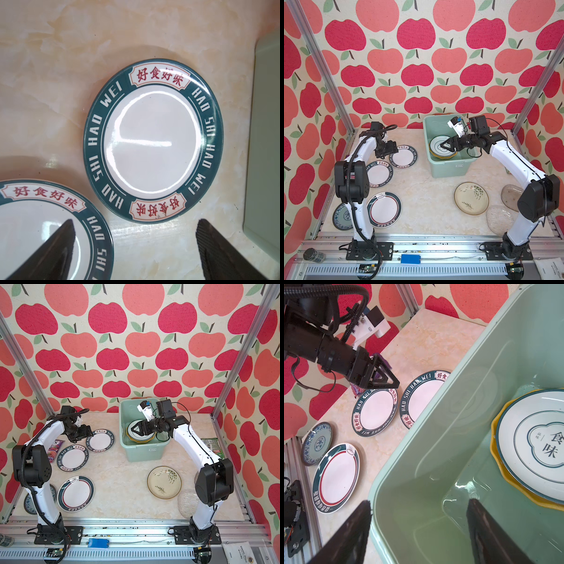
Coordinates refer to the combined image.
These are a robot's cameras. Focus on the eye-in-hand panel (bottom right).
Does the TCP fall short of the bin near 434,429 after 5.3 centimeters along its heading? Yes.
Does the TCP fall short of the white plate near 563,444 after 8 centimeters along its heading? Yes.
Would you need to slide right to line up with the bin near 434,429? Yes.
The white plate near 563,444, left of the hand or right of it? Right.
